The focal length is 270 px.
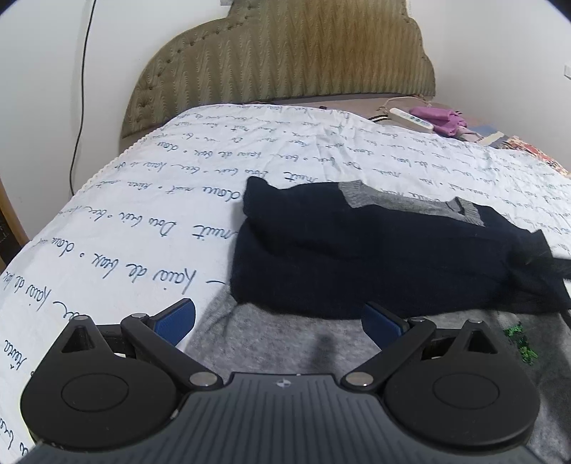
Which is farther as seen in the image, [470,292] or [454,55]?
[454,55]

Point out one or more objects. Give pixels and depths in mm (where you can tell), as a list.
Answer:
- olive padded headboard [285,60]: 825 mm
- black cable [82,89]
- white remote [410,119]: 779 mm
- white bedspread [150,200]: 295 mm

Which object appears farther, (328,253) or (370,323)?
(328,253)

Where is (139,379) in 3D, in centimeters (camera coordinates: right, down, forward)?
(-3.6, 3.6, 5.4)

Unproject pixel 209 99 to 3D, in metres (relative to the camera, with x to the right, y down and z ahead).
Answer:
(-0.231, -0.449, 0.754)

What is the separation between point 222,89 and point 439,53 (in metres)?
1.862

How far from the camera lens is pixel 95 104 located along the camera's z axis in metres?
0.554

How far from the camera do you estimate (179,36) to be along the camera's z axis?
1.894ft

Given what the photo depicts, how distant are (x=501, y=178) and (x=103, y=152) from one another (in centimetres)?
106.4

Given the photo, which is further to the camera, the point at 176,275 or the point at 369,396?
the point at 176,275

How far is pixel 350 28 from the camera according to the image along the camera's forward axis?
0.882m

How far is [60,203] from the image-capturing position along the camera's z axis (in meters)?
0.614

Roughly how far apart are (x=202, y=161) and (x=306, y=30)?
2.681 ft

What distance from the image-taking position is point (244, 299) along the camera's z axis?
0.191 m

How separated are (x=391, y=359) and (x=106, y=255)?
0.258 meters

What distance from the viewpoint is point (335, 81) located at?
1.023m

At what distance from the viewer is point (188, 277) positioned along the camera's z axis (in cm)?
21.2

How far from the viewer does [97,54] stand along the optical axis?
1.542 feet
